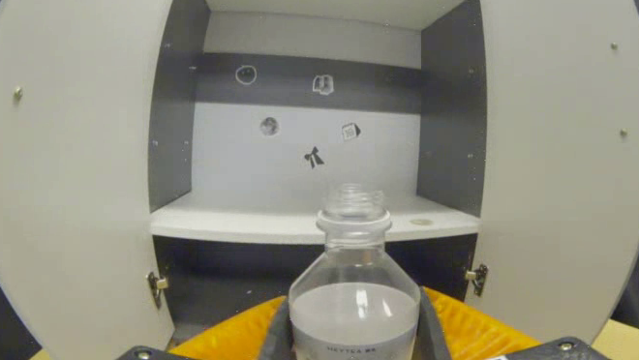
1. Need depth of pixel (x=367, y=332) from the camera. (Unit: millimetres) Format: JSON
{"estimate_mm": 104}
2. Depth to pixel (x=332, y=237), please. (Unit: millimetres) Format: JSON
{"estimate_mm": 117}
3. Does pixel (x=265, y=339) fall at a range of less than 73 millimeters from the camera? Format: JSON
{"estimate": false}
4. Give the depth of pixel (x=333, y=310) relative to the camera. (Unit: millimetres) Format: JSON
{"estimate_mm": 109}
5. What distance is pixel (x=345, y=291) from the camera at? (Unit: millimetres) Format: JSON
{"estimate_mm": 112}
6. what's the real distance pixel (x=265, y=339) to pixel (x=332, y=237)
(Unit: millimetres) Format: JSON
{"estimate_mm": 54}
